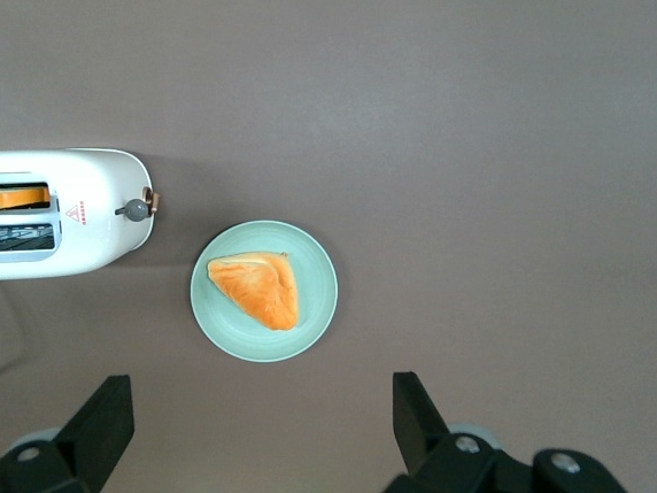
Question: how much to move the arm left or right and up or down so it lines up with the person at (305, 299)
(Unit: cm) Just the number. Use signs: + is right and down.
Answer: no person in this image

